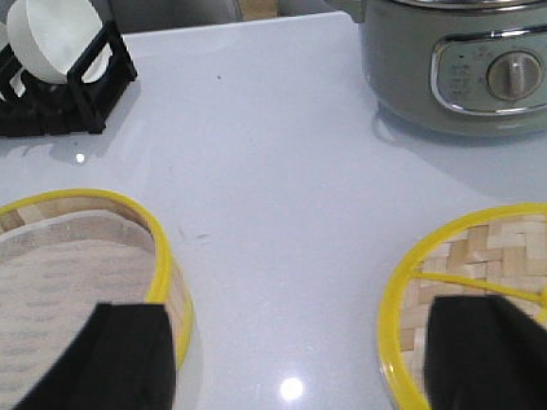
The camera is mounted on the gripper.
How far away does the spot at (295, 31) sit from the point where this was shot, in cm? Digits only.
78.5
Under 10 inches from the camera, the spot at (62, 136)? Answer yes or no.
No
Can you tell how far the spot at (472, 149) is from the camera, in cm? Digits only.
56.6
